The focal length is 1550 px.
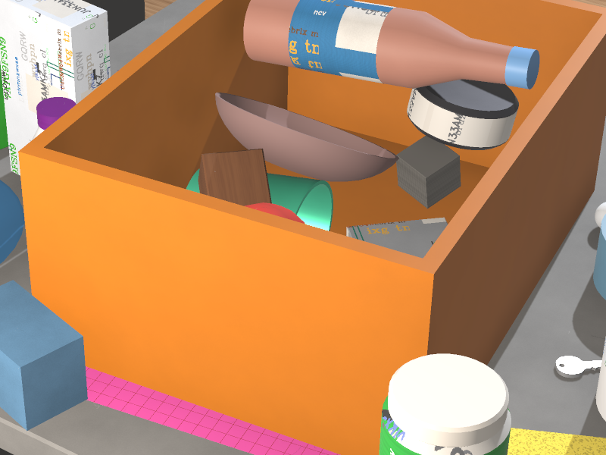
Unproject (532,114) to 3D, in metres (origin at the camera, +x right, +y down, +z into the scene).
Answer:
(0.162, -0.080, 1.098)

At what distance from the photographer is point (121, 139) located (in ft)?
3.752

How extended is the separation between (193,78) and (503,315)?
0.308m

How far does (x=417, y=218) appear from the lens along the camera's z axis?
1.285 m

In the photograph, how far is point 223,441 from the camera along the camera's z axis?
3.476ft

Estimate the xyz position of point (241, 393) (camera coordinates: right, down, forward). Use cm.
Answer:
(-4.2, 11.3, 106.4)

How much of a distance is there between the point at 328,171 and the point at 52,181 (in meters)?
0.219

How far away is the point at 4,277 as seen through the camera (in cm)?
120.9

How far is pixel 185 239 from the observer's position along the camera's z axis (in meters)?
1.014

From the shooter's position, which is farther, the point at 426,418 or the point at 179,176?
the point at 179,176

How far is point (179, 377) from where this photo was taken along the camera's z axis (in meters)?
1.084

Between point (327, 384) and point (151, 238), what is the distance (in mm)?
151

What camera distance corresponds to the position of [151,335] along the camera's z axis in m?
1.075

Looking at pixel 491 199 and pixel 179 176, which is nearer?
pixel 491 199

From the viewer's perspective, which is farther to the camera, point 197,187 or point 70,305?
point 197,187

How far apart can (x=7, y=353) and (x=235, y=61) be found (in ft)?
1.177

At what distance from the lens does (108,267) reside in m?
1.059
